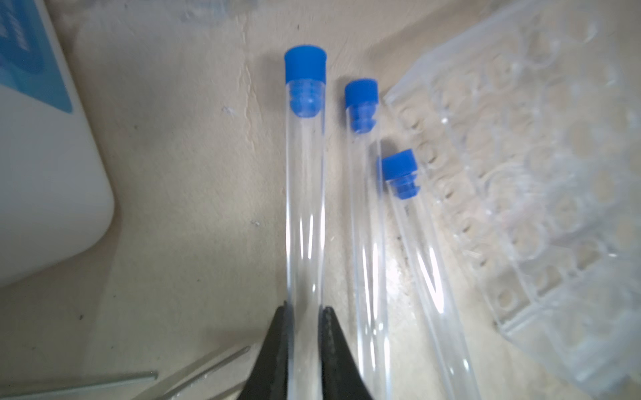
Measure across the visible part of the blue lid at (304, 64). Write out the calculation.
Real size: about 1.7 cm
Edges: (285, 64), (325, 64)
Size in pixels = 325 - 285 = 40 px
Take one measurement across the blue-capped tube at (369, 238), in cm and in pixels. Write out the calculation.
Real size: about 1.6 cm
Edges: (352, 240), (384, 238)
Size in pixels = sqrt((384 - 352)^2 + (240 - 238)^2) = 32 px
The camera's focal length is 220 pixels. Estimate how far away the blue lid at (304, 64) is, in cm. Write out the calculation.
Depth = focal length * real size / size in pixels = 220 * 1.7 / 40 = 9.3 cm
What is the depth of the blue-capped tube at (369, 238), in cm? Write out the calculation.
Depth = focal length * real size / size in pixels = 220 * 1.6 / 32 = 11.0 cm
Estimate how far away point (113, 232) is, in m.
0.11
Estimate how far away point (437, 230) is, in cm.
11.6
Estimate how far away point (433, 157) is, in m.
0.12
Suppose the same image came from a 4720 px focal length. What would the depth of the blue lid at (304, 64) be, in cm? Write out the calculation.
Depth = focal length * real size / size in pixels = 4720 * 1.7 / 40 = 200.6 cm
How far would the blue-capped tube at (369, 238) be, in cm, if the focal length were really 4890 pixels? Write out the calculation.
Depth = focal length * real size / size in pixels = 4890 * 1.6 / 32 = 244.5 cm
